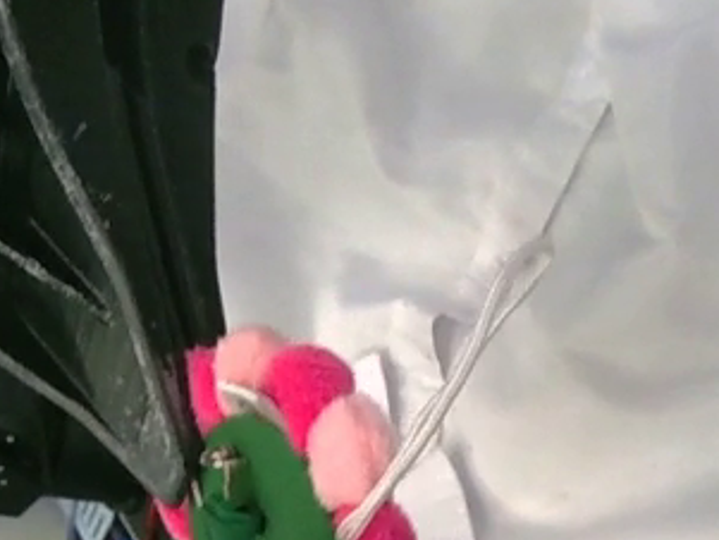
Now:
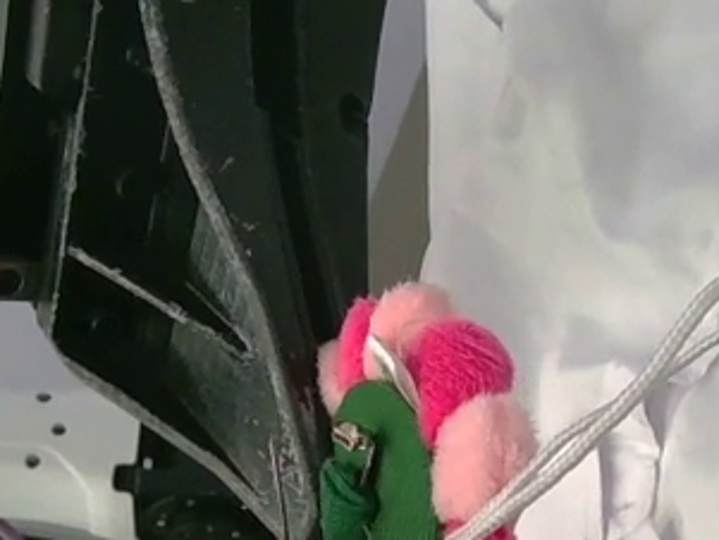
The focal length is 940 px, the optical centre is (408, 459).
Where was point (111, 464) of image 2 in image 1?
out of view
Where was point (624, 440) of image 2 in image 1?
[409, 373]
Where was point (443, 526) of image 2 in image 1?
moved
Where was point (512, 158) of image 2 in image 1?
[280, 89]
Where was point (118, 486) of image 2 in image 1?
out of view
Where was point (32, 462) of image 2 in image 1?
out of view
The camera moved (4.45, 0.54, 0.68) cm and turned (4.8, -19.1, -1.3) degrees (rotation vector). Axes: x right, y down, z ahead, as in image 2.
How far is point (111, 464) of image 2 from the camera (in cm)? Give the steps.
Same point in image 1: out of view, so can't triangulate
Depth by eye ≈ 43.5 cm
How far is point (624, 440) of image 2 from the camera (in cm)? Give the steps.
Same point in image 1: (409, 373)
Lens distortion: small
Corrected for the turn = (409, 373) rotated by (-4.8, 19.1, 1.3) degrees = (735, 454)
Shift in x = 735 - 624 = 111 px
Pixels from centre = 735 - 408 = 327 px
Depth = (focal length · move right - pixels from centre · move ahead) / shift = (940 · 4.45 - 327 · 0.68) / 111 = (4183 - 222.36) / 111 = 3960.64 / 111 = 35.7 cm
